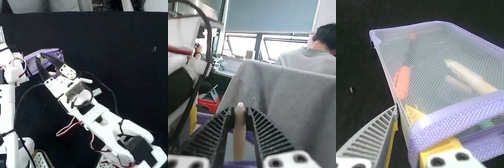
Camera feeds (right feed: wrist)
Depth of pixel [413, 136] from the viewer (mm)? No need to be exact. Just the number.
86

What's the depth to pixel [340, 66] (mm)? No need to be exact. Just the number.
234

Estimate the distance between the camera and pixel [395, 38]. Answer in mm. No need to be exact. Just the number.
266

Tell me how far into the scene pixel [446, 30] sits, measured from the camera. Answer in mm. No need to be exact. Just the number.
280

Depth estimate for pixel [408, 14], please. Answer in mm. No need to be exact. Just the number.
263

Let me know the depth of pixel [371, 160]. Answer in mm. No need to be exact. Just the number.
79

